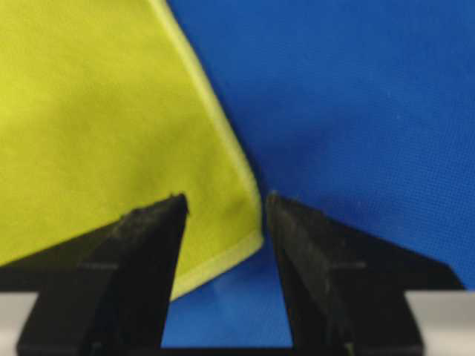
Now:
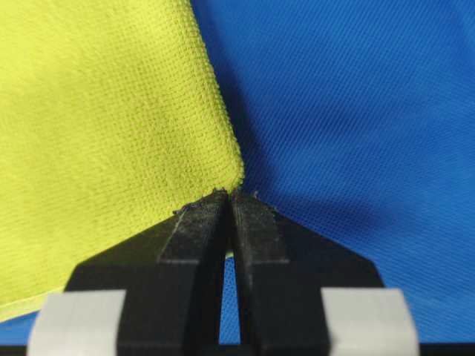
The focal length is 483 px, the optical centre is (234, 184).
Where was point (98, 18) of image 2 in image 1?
out of view
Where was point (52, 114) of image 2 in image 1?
out of view
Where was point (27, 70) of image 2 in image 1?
out of view
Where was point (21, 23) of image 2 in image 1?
out of view
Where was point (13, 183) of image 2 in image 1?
out of view
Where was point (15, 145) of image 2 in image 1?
out of view
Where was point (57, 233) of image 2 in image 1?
out of view
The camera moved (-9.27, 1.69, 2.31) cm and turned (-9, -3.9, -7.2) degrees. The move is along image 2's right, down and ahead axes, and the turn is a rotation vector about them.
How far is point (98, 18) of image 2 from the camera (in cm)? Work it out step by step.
In image 1: out of view, so can't triangulate
Depth by eye ≈ 17.7 cm
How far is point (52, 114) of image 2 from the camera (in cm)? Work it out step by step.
In image 1: out of view, so can't triangulate
Depth by eye ≈ 17.4 cm
